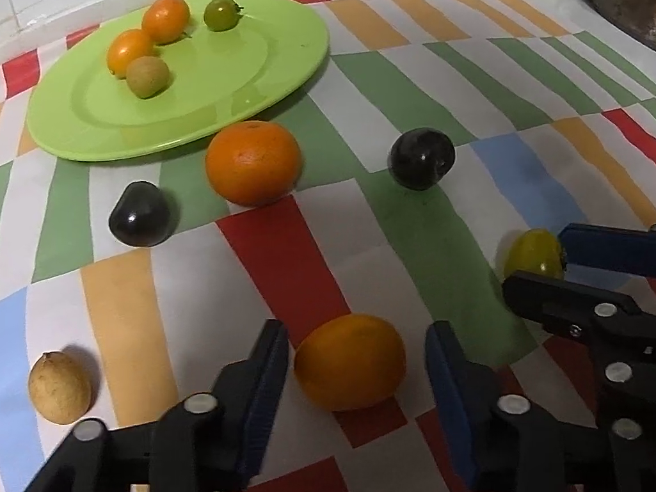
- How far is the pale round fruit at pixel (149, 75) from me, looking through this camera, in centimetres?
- 20.1 cm
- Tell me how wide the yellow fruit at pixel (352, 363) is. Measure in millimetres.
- 34 mm
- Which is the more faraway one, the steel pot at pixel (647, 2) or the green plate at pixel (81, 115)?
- The steel pot
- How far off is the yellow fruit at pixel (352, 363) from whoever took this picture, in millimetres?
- 111 mm
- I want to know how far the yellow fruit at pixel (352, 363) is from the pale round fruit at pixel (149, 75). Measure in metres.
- 0.203 m
